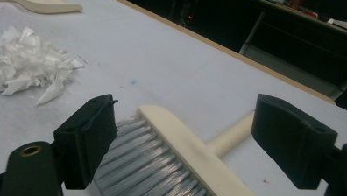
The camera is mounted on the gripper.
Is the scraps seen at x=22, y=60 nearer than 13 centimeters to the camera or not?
No

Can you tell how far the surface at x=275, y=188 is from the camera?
About 19.9 centimeters.

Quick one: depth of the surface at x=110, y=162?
I'd estimate 16.9 centimeters.

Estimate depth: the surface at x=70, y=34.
Estimated at 32.9 centimeters.

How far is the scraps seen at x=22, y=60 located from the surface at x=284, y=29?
Close to 165.7 centimeters.

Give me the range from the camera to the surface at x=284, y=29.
Estimated at 144.3 centimeters.

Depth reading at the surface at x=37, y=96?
I'd estimate 20.2 centimeters.

